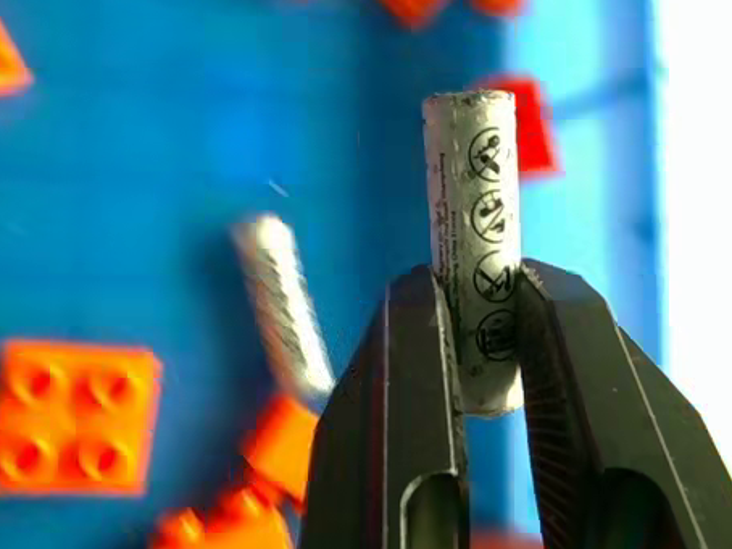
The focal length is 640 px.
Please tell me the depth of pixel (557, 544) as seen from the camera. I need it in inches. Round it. I'd estimate 3 inches.
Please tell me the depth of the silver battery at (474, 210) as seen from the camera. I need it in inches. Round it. I'd estimate 4 inches.
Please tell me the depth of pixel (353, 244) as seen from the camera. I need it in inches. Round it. I'd estimate 7 inches.
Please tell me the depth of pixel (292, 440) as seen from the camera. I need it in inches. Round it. I'd estimate 6 inches.
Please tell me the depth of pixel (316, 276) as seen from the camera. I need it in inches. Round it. I'd estimate 7 inches.
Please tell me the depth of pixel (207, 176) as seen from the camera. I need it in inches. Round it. I'd estimate 6 inches.
